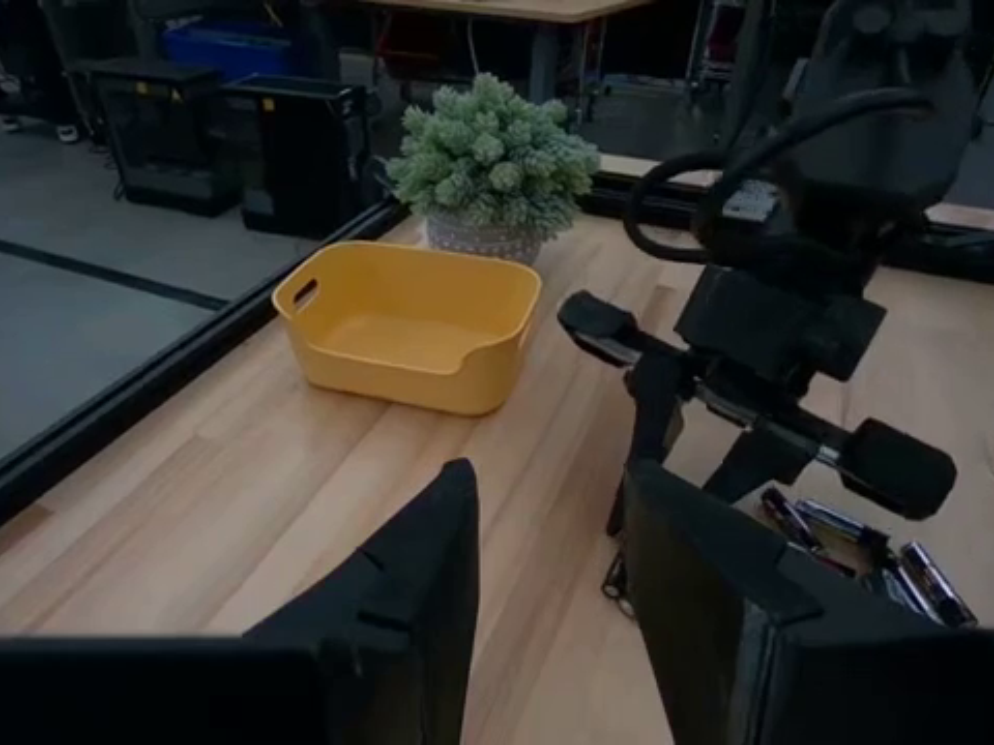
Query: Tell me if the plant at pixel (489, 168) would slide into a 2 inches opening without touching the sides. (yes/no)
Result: no
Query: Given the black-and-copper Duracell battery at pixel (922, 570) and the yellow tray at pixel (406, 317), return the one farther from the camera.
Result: the yellow tray
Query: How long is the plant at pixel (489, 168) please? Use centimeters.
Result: 14.1 centimeters
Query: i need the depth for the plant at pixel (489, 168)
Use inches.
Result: 18.2 inches
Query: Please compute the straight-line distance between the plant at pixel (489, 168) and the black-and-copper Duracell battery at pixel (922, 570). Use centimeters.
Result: 34.3 centimeters
